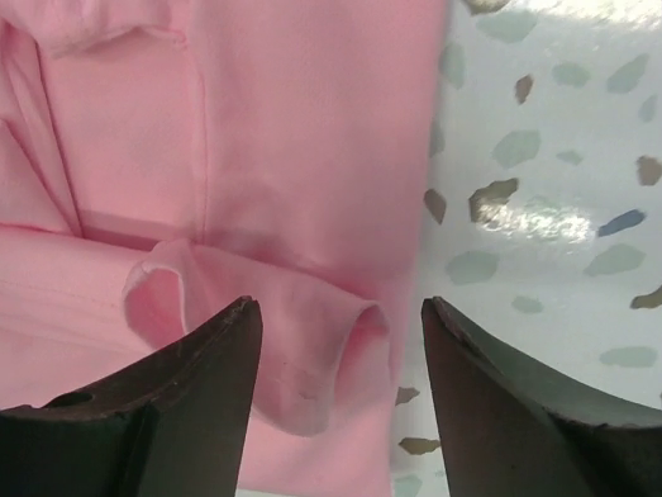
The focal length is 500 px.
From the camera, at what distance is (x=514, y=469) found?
0.234ft

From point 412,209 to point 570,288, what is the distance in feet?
0.22

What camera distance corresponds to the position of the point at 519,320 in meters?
0.19

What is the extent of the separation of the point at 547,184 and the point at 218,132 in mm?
117

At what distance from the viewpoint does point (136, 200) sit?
0.20 meters

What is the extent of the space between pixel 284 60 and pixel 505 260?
0.350ft

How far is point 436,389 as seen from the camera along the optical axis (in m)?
0.13

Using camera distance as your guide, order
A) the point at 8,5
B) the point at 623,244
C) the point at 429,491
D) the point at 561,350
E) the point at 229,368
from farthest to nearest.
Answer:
the point at 429,491 → the point at 561,350 → the point at 623,244 → the point at 8,5 → the point at 229,368

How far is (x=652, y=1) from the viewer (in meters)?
0.14

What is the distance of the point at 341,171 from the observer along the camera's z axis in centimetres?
18.0

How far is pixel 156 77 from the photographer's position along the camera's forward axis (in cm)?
17.7

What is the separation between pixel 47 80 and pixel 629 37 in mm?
199

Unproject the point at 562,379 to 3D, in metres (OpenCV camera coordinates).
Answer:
(0.040, 0.023, 0.085)

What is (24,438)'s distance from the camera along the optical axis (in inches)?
1.76

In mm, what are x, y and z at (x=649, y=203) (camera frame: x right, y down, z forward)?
(110, -16, 167)

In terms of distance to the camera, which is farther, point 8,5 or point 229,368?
point 8,5

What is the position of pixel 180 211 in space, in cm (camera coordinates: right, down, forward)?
(-5.9, -1.5, 19.6)

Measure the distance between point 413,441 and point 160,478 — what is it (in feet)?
0.57

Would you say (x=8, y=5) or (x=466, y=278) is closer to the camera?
(x=8, y=5)

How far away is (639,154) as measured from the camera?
6.36 inches

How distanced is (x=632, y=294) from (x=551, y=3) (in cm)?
10.8

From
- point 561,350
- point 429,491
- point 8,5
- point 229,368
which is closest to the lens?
point 229,368

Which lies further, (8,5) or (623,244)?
(623,244)
